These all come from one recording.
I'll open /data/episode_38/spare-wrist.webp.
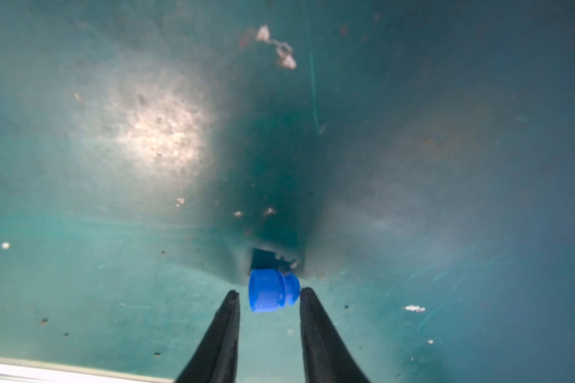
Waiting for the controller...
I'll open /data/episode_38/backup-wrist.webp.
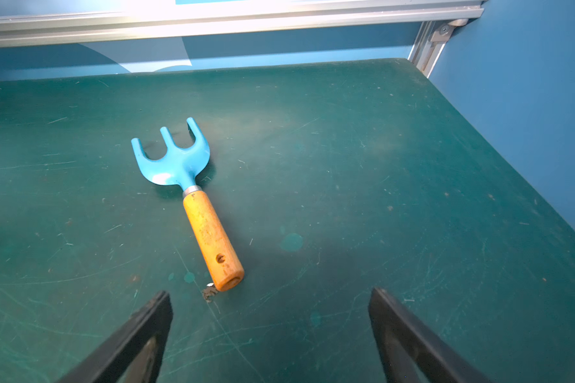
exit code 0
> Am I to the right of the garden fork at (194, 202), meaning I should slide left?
Yes.
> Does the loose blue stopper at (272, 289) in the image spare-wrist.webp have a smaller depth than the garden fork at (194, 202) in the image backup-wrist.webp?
Yes.
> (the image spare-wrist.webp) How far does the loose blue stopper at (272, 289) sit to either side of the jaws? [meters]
0.003 meters to the right.
